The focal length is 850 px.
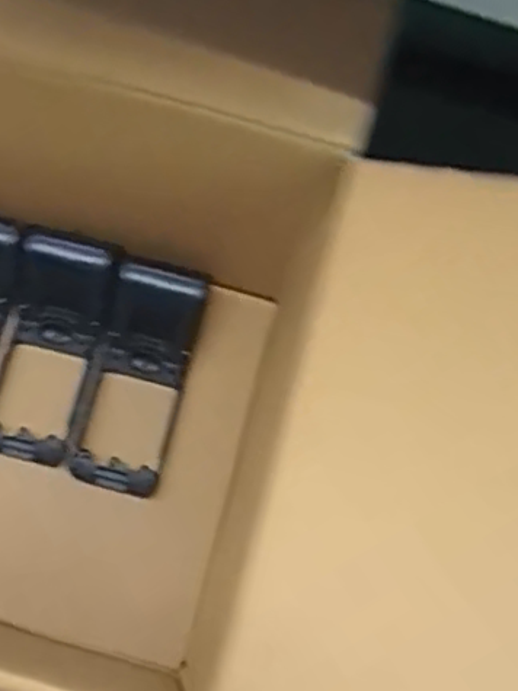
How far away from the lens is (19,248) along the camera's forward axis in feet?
2.152

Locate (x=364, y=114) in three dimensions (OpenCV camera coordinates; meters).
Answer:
(0.057, -0.128, 0.478)

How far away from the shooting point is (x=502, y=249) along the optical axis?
1.445ft

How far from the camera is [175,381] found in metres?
0.677

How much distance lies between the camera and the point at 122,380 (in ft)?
2.203

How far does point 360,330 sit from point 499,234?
85 mm

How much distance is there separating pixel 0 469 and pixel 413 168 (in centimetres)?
53.9

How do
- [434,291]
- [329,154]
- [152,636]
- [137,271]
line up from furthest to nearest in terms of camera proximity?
[152,636], [137,271], [329,154], [434,291]

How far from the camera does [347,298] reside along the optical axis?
45.0cm

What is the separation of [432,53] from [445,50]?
0.40 inches

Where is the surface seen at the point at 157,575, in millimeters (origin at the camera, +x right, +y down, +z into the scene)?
(-97, 219, 800)

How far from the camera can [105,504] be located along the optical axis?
2.704 ft

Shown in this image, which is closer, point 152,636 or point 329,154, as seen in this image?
point 329,154

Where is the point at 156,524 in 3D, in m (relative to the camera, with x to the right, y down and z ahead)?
(-0.100, 0.174, 0.817)

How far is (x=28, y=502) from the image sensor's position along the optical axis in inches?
32.30

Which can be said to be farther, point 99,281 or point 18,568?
point 18,568

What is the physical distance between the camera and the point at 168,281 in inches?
26.00

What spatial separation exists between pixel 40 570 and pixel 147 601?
0.107 meters

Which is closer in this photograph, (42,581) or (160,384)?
(160,384)

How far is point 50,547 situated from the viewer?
809mm

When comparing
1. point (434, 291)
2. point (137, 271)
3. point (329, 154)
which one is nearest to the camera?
point (434, 291)

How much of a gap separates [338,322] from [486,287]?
0.247 ft

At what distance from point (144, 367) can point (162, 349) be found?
0.067ft
